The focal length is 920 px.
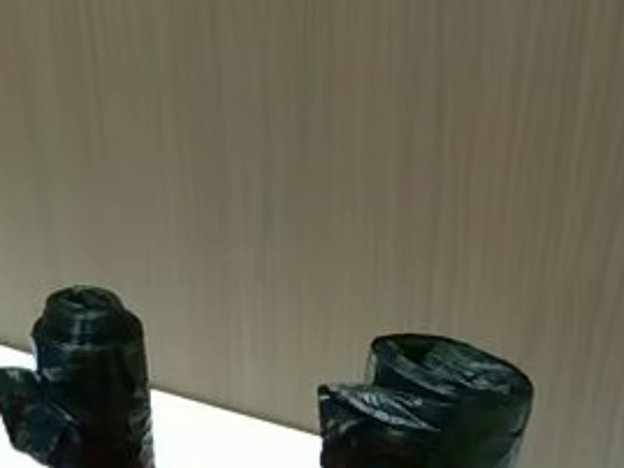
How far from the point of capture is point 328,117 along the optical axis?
461 millimetres

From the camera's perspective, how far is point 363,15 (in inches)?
17.21

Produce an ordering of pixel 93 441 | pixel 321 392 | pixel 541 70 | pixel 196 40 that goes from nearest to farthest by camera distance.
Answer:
pixel 321 392, pixel 93 441, pixel 541 70, pixel 196 40

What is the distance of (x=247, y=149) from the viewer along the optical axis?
0.487 metres

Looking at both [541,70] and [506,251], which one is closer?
[541,70]

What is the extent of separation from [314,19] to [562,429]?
0.756 feet

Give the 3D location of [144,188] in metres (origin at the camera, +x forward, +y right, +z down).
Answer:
(0.522, -0.096, -0.026)

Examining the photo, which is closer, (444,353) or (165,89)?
(444,353)

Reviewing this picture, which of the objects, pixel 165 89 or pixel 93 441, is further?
pixel 165 89

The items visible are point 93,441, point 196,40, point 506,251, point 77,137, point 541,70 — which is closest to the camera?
point 93,441

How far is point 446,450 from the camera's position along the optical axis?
0.252 m

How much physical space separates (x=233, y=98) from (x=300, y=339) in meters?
0.137

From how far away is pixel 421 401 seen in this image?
255 millimetres

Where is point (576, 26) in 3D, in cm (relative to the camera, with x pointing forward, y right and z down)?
(40.2, 10.4, -8.3)

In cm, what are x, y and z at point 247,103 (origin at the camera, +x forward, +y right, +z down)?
(47.7, -3.4, -6.7)

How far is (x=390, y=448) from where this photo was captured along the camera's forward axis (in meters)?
0.256

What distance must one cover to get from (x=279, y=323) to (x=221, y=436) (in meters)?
0.077

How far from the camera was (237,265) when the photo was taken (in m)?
0.514

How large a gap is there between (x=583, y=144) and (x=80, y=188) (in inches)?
11.07

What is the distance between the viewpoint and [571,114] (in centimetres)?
41.4

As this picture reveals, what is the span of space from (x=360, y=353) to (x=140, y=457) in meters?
0.204

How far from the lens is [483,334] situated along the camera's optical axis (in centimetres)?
46.5

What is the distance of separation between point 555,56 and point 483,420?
20.6 centimetres
